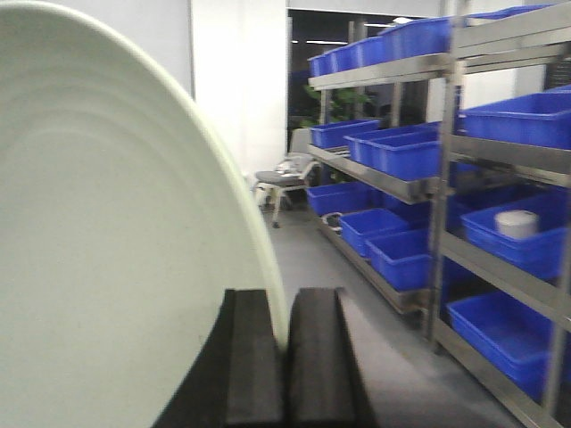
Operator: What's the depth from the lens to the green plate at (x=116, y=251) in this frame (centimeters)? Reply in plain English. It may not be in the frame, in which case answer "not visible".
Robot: Depth: 15.1 centimetres.
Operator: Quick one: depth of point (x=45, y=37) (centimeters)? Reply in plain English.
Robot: Around 13.5 centimetres.
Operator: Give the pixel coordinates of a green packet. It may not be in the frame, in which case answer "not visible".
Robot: not visible
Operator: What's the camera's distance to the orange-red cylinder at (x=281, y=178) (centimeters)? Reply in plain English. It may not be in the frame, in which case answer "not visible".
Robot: not visible
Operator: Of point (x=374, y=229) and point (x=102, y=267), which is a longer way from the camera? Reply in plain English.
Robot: Point (x=374, y=229) sits farther back.
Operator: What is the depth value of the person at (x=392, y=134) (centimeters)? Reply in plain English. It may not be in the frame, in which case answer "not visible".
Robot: not visible
